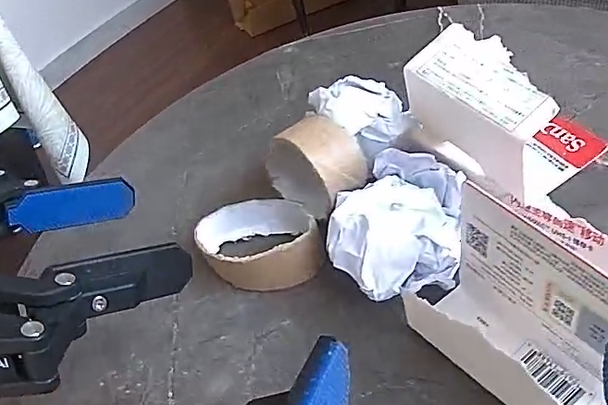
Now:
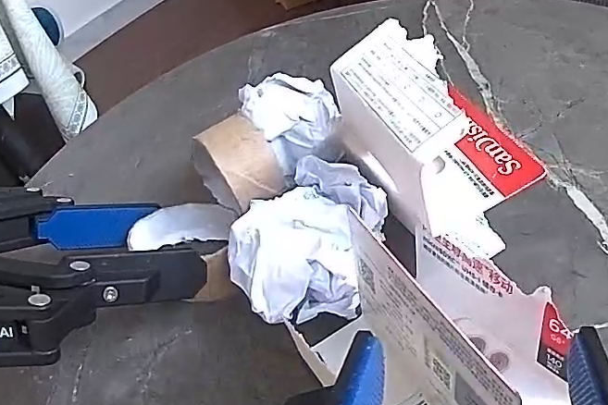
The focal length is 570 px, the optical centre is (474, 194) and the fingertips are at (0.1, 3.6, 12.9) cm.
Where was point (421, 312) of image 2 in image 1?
[549, 260]
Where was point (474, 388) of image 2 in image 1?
[603, 315]
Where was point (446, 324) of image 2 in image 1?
[576, 264]
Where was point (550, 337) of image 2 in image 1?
out of view
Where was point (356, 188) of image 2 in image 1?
[442, 172]
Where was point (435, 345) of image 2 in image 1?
[560, 287]
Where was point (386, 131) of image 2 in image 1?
[479, 118]
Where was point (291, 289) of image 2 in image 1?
[401, 265]
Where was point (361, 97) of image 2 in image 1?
[445, 91]
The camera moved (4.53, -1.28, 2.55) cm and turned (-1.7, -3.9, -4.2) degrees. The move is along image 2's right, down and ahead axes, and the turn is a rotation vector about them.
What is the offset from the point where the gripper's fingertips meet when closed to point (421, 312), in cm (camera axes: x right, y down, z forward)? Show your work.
In image 1: (549, 260)
Lens distortion: small
Without the rotation = (549, 260) rotated by (1.7, 3.9, 4.2) degrees = (584, 250)
Shift in x = 584 - 421 = 163 px
Pixels from centre = 584 - 474 = 110 px
Depth = (focal length * move right - pixels from centre * move ahead) / shift = (570 * 4.53 - 110 * 2.55) / 163 = (2582.1 - 280.5) / 163 = 2301.6 / 163 = 14.1 cm
Right of the camera = (x - centre x) * depth / focal length = (421 - 474) * 14.1 / 570 = -1.3 cm
Down from the camera = (y - centre y) * depth / focal length = (312 - 194) * 14.1 / 570 = 2.9 cm
From the fingertips = (right, down, depth) - fingertips = (-1.3, 2.9, 14.1) - (0.1, 3.6, 12.9) = (-1.4, -0.7, 1.2) cm
Is that point where the fingertips would close? maybe
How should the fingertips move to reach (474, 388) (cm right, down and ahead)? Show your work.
In image 1: (603, 315)
Lens distortion: small
Without the rotation = (603, 315) rotated by (1.7, 3.9, 4.2) degrees = (635, 310)
Shift in x = 635 - 474 = 161 px
Pixels from centre = 635 - 474 = 161 px
Depth = (focal length * move right - pixels from centre * move ahead) / shift = (570 * 4.53 - 161 * 2.55) / 161 = (2582.1 - 410.55) / 161 = 2171.55 / 161 = 13.5 cm
Right of the camera: about 0.0 cm
Down from the camera: about 4.8 cm
From the fingertips = (right, down, depth) - fingertips = (0.0, 4.8, 13.5) - (0.1, 3.6, 12.9) = (-0.1, 1.2, 0.6) cm
Is that point where the fingertips would close? maybe
